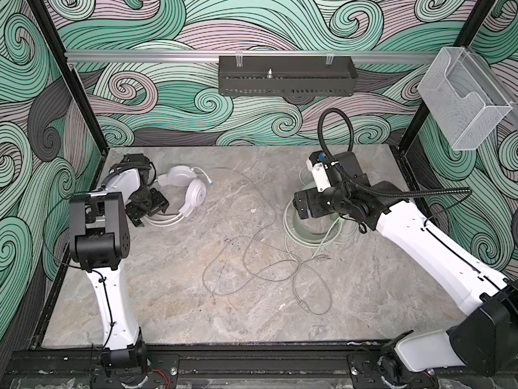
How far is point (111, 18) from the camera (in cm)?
91.7
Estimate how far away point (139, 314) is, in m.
0.841
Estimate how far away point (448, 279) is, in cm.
46.0
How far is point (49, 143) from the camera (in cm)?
93.9
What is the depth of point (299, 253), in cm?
95.4
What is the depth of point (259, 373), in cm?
75.8
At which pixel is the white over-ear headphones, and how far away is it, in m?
(180, 176), 1.069 m
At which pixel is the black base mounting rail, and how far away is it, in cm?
(40, 361), 77.7 cm
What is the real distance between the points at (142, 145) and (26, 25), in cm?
55.2
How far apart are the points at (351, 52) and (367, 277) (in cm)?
68.3
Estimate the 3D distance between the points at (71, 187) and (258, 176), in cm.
64.0
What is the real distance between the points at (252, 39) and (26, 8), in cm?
62.4
